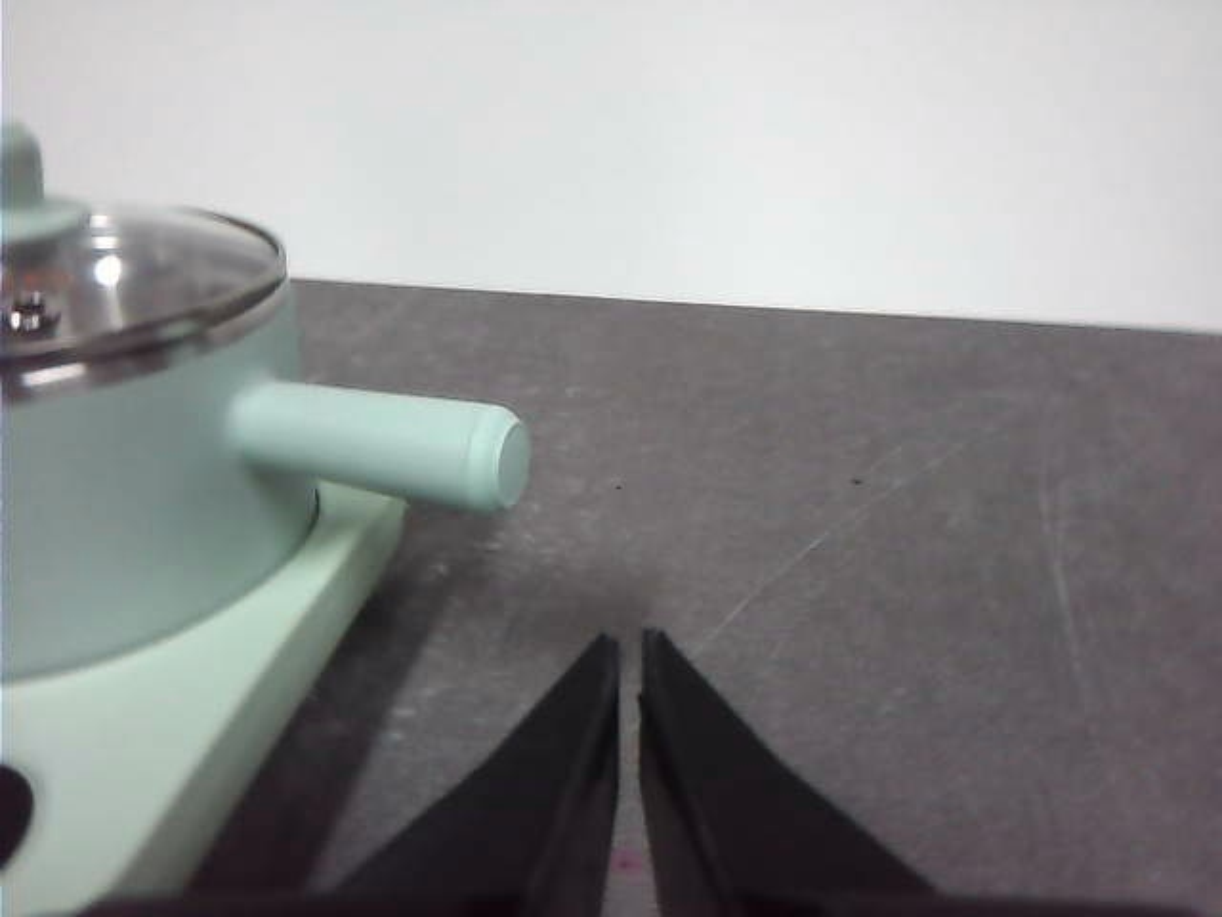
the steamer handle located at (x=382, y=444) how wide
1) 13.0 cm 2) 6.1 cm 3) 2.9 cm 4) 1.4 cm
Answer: 3
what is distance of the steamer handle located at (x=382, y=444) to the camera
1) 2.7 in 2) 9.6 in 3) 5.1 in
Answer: 2
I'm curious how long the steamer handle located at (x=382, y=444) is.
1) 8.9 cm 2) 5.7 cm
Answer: 1
